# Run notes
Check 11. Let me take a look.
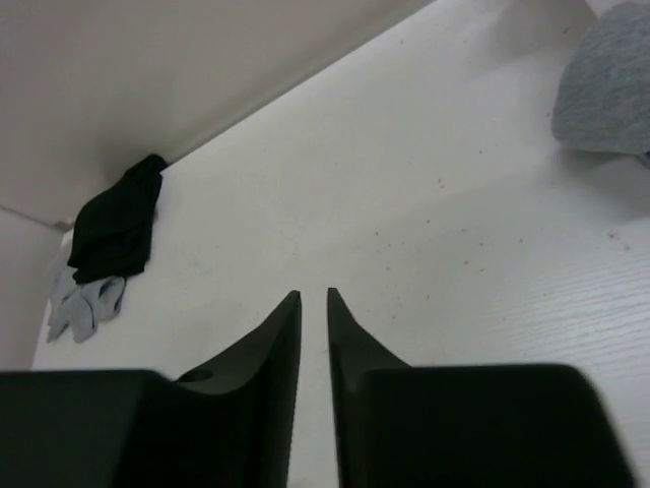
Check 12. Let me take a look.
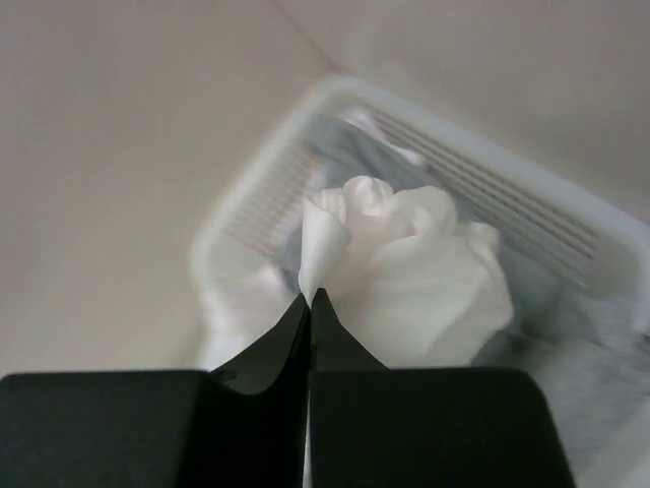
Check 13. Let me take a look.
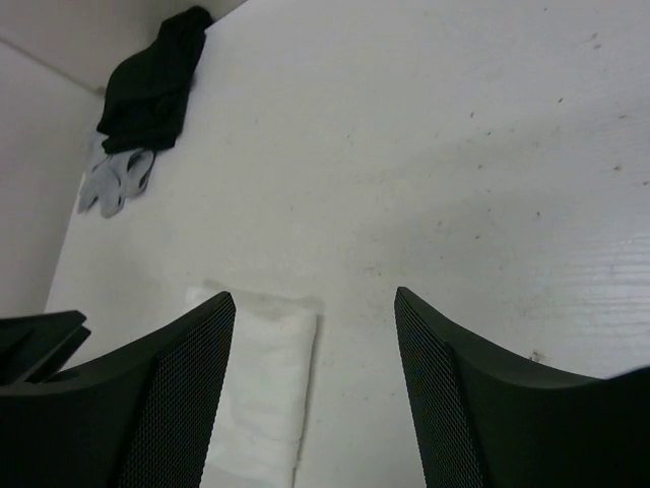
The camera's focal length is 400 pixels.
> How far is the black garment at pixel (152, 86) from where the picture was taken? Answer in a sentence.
The range from the camera to the black garment at pixel (152, 86) is 53.1 centimetres.
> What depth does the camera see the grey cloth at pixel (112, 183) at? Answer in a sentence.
The camera's distance to the grey cloth at pixel (112, 183) comes out to 57.3 centimetres.
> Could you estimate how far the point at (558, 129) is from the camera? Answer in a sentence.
The estimated depth of the point at (558, 129) from the camera is 23.0 centimetres.
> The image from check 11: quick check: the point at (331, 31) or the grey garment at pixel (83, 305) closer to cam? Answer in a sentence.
Between the grey garment at pixel (83, 305) and the point at (331, 31), the nearer to the camera turns out to be the point at (331, 31).
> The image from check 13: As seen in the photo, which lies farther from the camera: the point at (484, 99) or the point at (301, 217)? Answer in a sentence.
Between the point at (301, 217) and the point at (484, 99), the one that lies farther from the camera is the point at (301, 217).
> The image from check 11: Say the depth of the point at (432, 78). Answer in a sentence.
The distance between the lens and the point at (432, 78) is 42.9 centimetres.
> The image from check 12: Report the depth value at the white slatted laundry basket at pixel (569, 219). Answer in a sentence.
The camera depth at the white slatted laundry basket at pixel (569, 219) is 25.5 centimetres.
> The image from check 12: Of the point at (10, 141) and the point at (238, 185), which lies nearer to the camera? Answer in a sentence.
Of the point at (10, 141) and the point at (238, 185), the shallower in depth is the point at (10, 141).
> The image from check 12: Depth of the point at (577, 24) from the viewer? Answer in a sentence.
The camera is separated from the point at (577, 24) by 14.1 centimetres.
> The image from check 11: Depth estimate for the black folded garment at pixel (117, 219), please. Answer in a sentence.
In camera coordinates, the black folded garment at pixel (117, 219) has a depth of 63.6 centimetres.
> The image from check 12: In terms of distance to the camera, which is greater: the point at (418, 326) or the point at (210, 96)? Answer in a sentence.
For the point at (418, 326) versus the point at (210, 96), the deeper object is the point at (210, 96).
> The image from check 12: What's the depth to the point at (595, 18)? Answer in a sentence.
Along the camera's viewing axis, the point at (595, 18) is 13.4 centimetres out.
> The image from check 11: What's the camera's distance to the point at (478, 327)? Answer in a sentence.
The distance between the lens and the point at (478, 327) is 31.4 centimetres.
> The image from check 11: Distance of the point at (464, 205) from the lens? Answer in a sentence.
The camera is separated from the point at (464, 205) by 35.7 centimetres.
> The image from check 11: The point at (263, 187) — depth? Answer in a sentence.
Looking through the camera, the point at (263, 187) is about 51.8 centimetres away.
